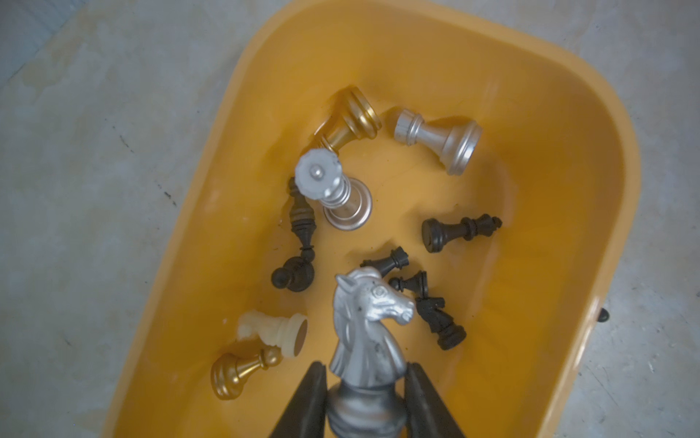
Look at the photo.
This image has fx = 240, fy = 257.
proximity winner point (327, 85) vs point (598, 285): point (598, 285)
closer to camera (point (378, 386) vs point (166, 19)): point (378, 386)
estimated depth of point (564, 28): 155 millimeters
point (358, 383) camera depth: 77 millimeters
